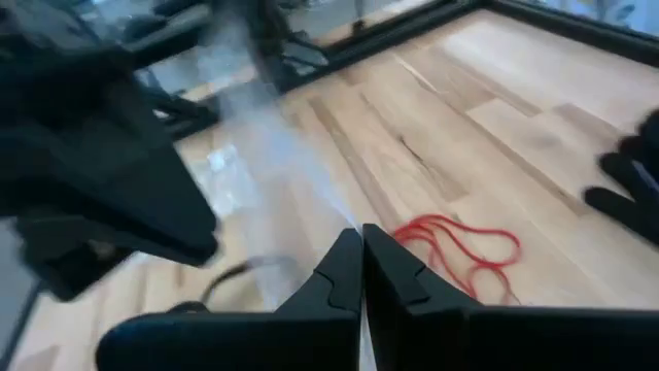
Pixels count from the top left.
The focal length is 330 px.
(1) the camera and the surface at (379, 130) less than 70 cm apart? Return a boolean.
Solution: True
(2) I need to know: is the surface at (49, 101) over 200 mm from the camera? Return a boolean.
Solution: False
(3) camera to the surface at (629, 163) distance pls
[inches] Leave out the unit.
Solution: 10.4
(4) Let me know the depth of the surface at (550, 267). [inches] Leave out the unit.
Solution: 9.5
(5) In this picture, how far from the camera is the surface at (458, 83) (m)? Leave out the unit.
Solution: 0.435
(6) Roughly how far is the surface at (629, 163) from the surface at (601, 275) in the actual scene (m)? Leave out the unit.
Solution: 0.102
